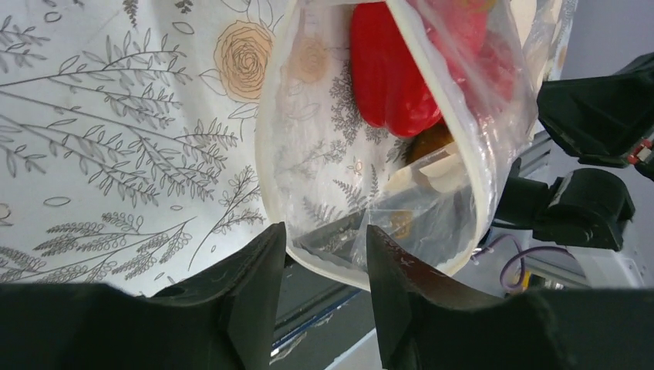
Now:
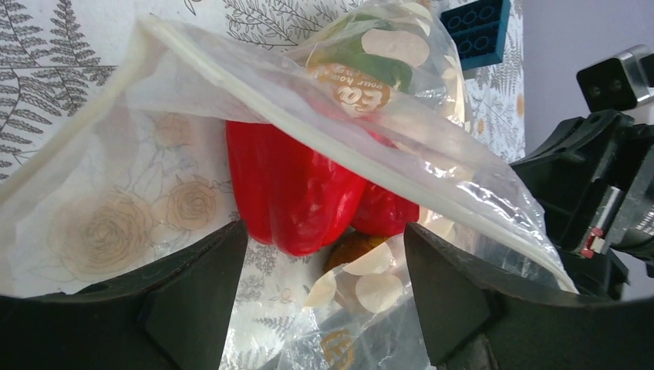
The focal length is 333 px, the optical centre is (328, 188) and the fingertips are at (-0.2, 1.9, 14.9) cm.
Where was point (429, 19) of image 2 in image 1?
out of view
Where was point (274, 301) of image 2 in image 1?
[349, 169]
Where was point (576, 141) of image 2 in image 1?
[651, 65]
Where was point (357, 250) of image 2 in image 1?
[434, 145]
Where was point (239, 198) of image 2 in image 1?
[356, 73]
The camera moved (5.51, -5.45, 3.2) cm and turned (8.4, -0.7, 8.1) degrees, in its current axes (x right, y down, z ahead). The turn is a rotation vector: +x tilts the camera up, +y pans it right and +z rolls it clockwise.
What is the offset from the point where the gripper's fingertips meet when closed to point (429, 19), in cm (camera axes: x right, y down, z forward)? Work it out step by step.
Same point in image 1: out of view, so can't triangulate
Depth by eye: about 19.9 cm
Right of the camera = (x - centre x) * depth / focal length = (429 - 328) * 19.9 / 333 = 6.0 cm
Down from the camera = (y - centre y) * depth / focal length = (19 - 188) * 19.9 / 333 = -10.1 cm
Offset = (right, down, depth) - fingertips = (6.0, -10.1, 19.9) - (-0.2, 1.9, 14.9) = (6.2, -12.0, 5.0) cm
Is that point where the fingertips would close? no
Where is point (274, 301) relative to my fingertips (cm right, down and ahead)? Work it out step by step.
Same point in image 1: (349, 169)
Lens distortion: small
Corrected for the turn = (349, 169) rotated by (-8.4, 0.7, -8.1) degrees = (354, 215)
Disparity in y = 215 - 301 = -86 px
Pixels from centre = 215 - 188 = 27 px
Depth = (focal length * move down - pixels from centre * move ahead) / disparity = (333 * (-5.45) - 27 * 3.2) / (-86) = (-1814.85 - 86.4) / (-86) = -1901.25 / (-86) = 22.1 cm
Right of the camera = (x - centre x) * depth / focal length = (274 - 328) * 22.1 / 333 = -3.6 cm
Down from the camera = (y - centre y) * depth / focal length = (301 - 188) * 22.1 / 333 = 7.5 cm
Offset = (right, down, depth) - fingertips = (-3.6, 7.5, 22.1) - (-0.2, 1.9, 14.9) = (-3.4, 5.6, 7.2) cm
Is that point where the fingertips would close? no
